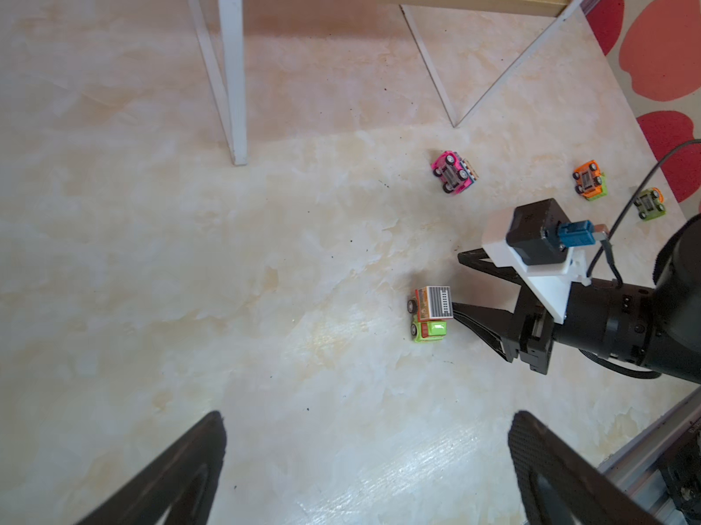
Does the spot at pixel x=320, y=355 sit beyond the 5 inches mark from the camera?
yep

Now find how far the spot at pixel x=644, y=159 is from the spot at pixel x=321, y=276. In inches, please.
roughly 25.6 inches

What is the distance between the camera and the spot at pixel x=321, y=276? In inches, please.
roughly 11.2 inches

Tell me the distance between the camera and the spot at pixel x=120, y=187. In inches, please.
roughly 10.2 inches

Give the depth of the spot at pixel x=175, y=435 relative to the camera. In inches, please.
roughly 8.8 inches

